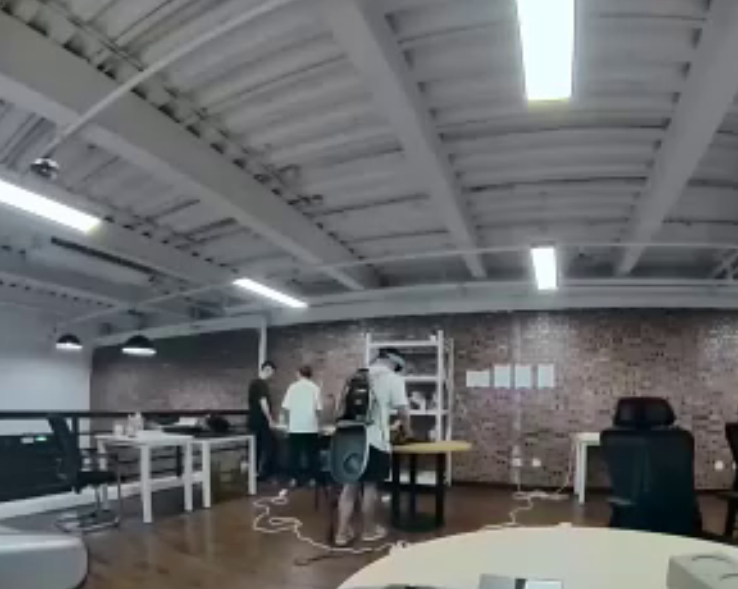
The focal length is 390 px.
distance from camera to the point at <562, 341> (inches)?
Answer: 169.4 inches
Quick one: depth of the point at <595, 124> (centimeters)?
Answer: 229.1 centimeters
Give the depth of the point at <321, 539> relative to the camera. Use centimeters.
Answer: 253.0 centimeters
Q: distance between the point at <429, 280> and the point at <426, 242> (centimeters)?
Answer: 91.9 centimeters
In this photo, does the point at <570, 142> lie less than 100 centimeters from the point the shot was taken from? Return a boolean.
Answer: false
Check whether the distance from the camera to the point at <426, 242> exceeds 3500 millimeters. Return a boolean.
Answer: true
